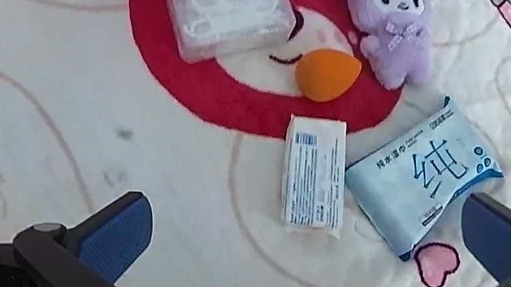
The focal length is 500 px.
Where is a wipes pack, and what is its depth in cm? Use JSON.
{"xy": [406, 182], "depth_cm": 36.5}
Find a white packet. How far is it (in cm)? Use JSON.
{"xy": [314, 149], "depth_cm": 35.0}
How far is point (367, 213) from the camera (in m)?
0.36
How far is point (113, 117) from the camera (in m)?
0.33
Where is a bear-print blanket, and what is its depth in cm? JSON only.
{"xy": [32, 90], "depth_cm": 32.2}
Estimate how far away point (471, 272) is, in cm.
35.6
